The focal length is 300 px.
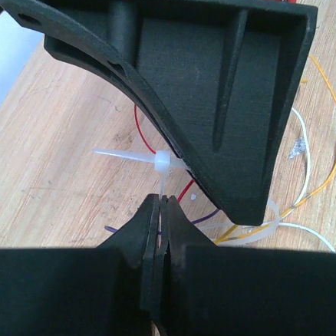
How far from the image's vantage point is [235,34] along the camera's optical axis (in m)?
0.10

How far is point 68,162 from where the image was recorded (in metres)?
0.35

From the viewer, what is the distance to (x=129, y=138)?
31.4cm

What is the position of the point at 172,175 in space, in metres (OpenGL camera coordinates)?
(0.004, -0.007, -0.262)

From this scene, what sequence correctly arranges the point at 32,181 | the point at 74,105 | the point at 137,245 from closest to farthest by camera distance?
the point at 137,245
the point at 32,181
the point at 74,105

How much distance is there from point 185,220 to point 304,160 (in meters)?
0.14

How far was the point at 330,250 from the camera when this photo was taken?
0.18m

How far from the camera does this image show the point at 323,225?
185mm

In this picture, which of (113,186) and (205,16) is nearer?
(205,16)

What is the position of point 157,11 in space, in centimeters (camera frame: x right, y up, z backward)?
(-0.3, 5.1, -9.8)

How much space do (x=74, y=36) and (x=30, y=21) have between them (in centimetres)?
1.7

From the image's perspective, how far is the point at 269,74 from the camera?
111mm

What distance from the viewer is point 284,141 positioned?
224 millimetres

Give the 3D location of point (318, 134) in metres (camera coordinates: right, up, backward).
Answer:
(0.106, 0.024, -0.214)

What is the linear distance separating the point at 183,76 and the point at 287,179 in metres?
0.14

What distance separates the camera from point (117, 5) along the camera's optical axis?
0.09 meters

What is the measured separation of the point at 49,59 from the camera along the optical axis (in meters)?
0.51

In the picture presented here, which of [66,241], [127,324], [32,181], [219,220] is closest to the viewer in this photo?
[127,324]

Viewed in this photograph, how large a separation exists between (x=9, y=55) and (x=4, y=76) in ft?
0.15

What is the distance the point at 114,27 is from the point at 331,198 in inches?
6.50

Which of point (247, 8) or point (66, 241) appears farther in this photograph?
point (66, 241)

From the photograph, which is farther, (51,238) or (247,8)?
(51,238)

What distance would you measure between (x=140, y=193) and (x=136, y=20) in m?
0.19
